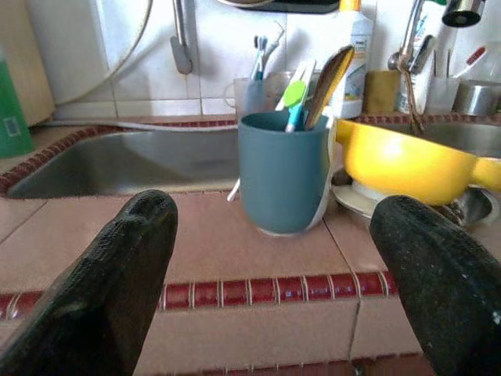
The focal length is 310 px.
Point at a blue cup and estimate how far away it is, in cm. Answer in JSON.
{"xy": [283, 171], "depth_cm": 24.4}
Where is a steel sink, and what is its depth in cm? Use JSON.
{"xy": [125, 160], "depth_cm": 66.5}
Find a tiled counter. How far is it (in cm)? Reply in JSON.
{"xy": [211, 236], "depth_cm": 28.3}
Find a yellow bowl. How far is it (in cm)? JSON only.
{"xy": [407, 160], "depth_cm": 24.0}
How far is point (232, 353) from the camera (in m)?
0.24
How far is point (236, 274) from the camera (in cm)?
23.9
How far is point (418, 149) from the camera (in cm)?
23.6
